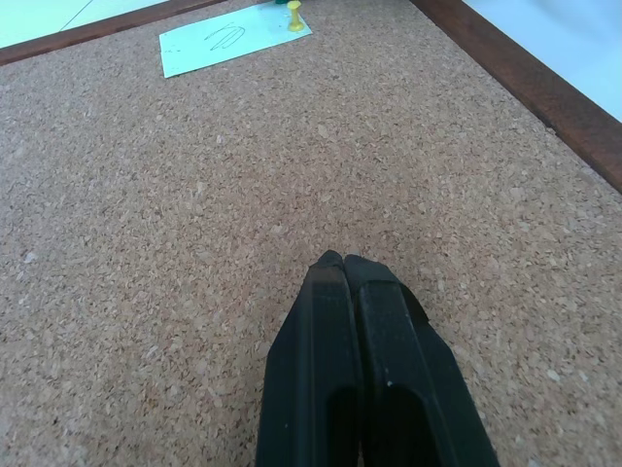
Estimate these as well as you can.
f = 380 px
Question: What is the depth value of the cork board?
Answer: 124 mm

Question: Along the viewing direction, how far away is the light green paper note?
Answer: 196 mm

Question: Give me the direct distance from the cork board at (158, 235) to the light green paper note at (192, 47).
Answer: 122 mm

